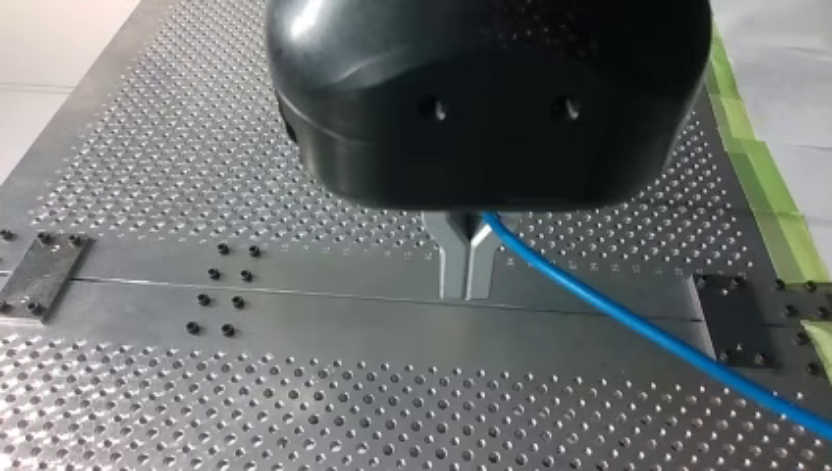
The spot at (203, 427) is 0.0 centimeters above the work surface.
